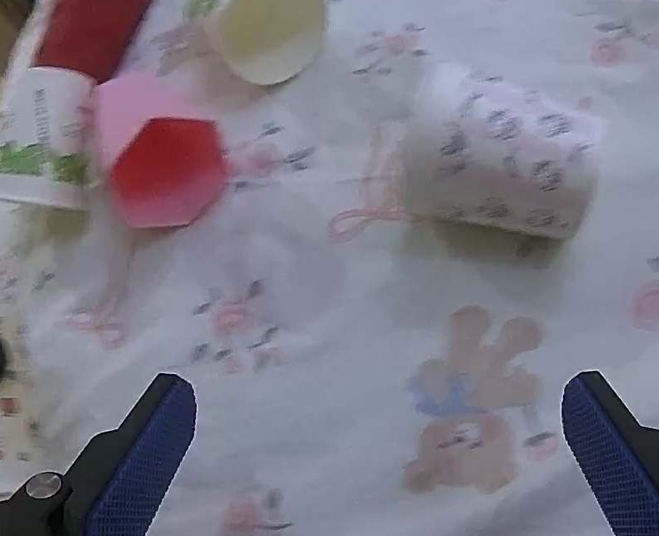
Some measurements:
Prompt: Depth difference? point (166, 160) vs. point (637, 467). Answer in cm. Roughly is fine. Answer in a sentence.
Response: The offset in depth of point (166, 160) relative to point (637, 467) is 17cm.

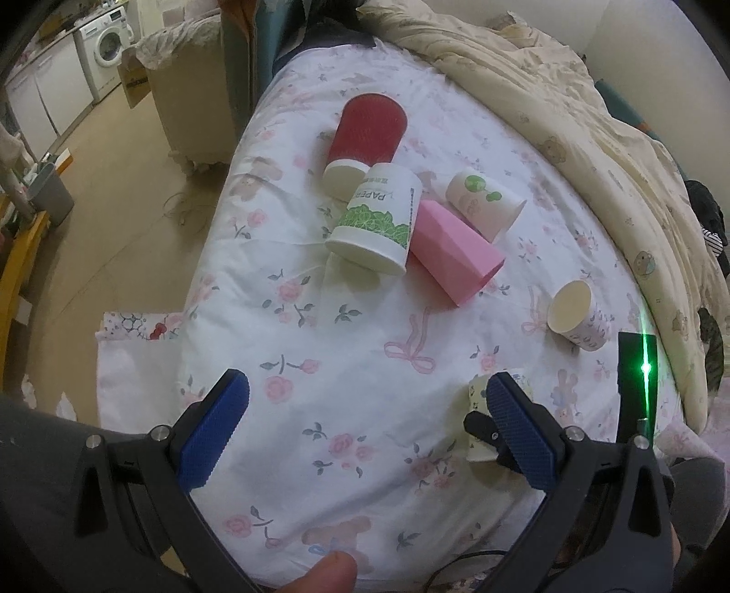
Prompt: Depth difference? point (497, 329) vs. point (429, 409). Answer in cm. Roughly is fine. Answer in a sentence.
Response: The offset in depth of point (497, 329) relative to point (429, 409) is 5cm.

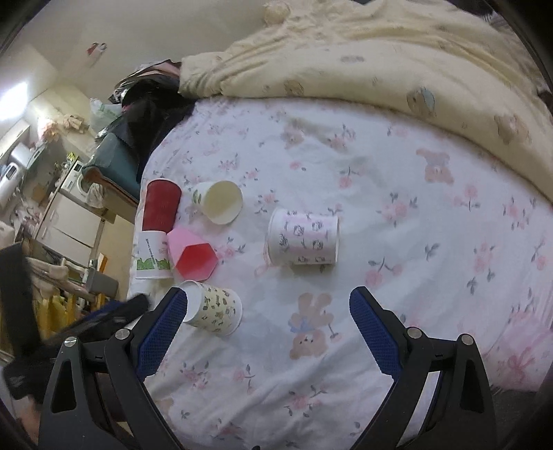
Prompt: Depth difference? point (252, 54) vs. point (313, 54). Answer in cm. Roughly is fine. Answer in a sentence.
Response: The offset in depth of point (252, 54) relative to point (313, 54) is 19cm.

